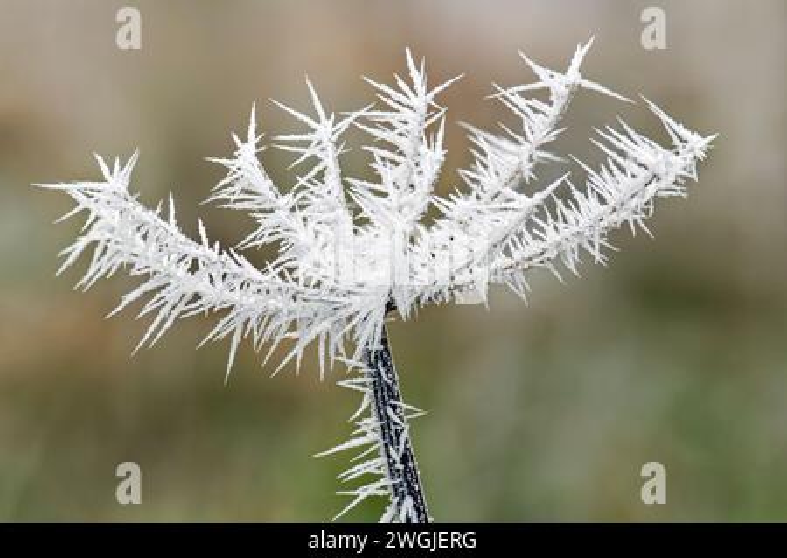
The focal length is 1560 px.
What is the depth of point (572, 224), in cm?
13.6
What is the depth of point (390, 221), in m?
0.141
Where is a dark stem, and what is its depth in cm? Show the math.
Pixel: (394, 434)
Endpoints: (383, 326), (413, 522)
Apparent size = √((413 - 383)² + (522 - 326)²) = 198 px
True size ≈ 1.7 cm
Distance from the camera = focal length · true size / apparent size = 1560 · 1.7 / 198 = 13.4 cm
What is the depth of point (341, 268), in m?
0.141
